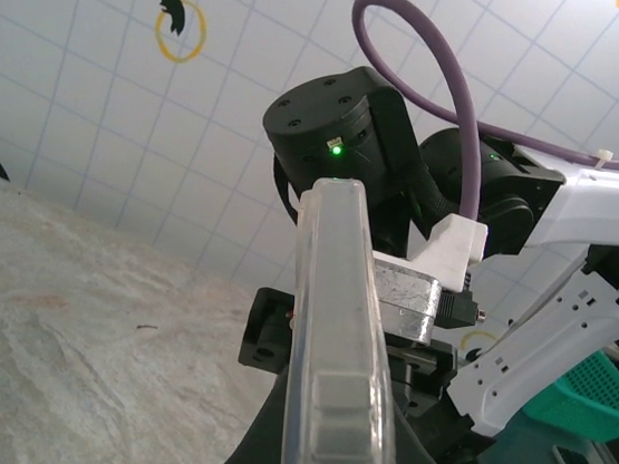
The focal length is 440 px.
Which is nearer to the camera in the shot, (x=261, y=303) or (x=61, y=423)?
(x=261, y=303)

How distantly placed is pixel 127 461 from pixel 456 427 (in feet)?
1.061

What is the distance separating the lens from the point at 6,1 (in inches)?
23.08

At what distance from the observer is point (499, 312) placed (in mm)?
807

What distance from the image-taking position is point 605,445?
853mm

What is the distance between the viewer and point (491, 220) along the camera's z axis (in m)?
0.243

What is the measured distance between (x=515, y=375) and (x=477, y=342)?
0.436m

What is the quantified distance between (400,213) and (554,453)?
710mm

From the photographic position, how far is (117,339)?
19.90 inches

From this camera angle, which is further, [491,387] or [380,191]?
[491,387]

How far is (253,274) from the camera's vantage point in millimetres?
778

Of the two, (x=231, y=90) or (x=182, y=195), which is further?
(x=182, y=195)

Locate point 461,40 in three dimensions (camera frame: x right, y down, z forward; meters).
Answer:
(0.209, -0.264, 0.596)

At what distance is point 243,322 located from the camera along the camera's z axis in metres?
0.634

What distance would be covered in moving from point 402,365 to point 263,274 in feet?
1.921

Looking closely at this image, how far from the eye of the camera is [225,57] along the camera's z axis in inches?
24.11

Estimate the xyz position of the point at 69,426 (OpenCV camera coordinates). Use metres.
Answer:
(-0.221, 0.179, 0.404)
